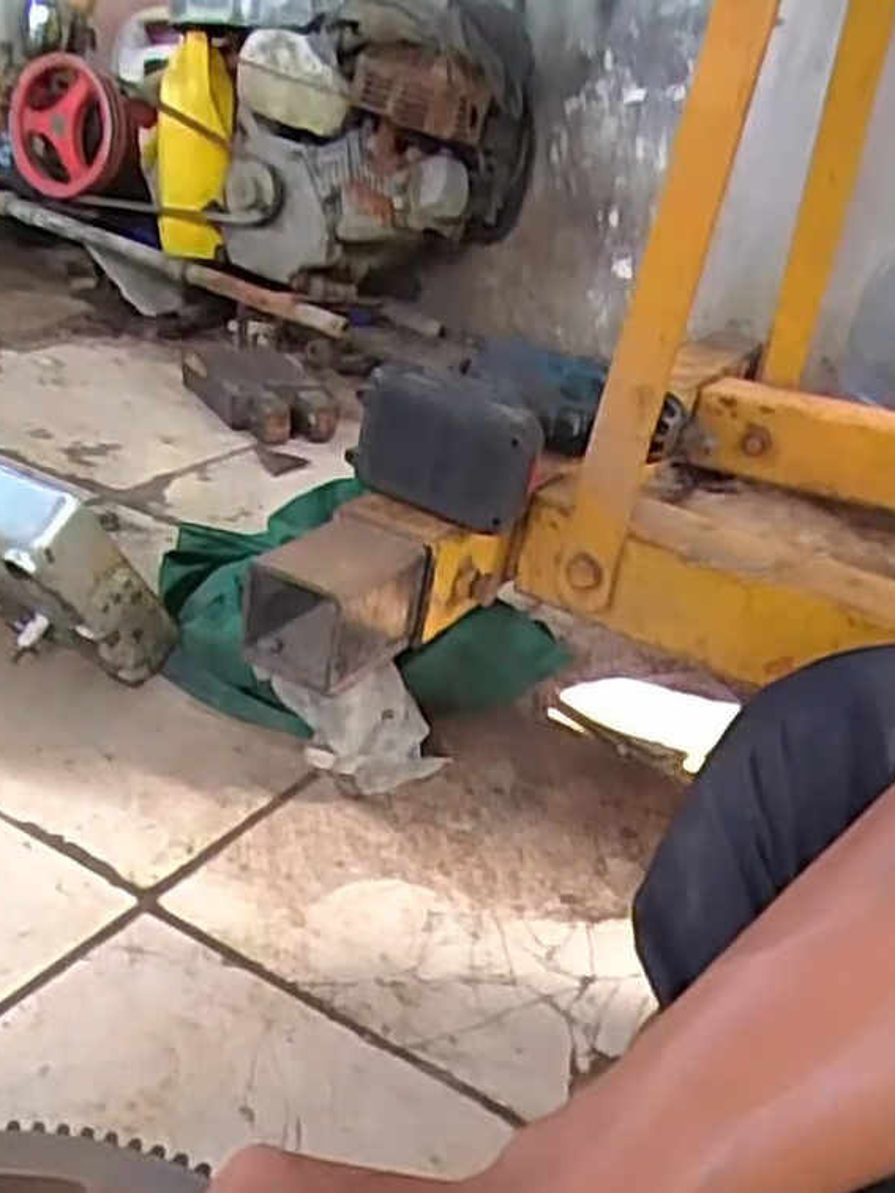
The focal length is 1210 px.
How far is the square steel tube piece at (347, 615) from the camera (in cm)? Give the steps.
Endpoints: (242, 603), (424, 603)
Real size: about 10.6 cm
Size in pixels = 424 - 242 = 182 px
Distance from the camera = focal length * real size / size in pixels = 1210 * 10.6 / 182 = 70.5 cm
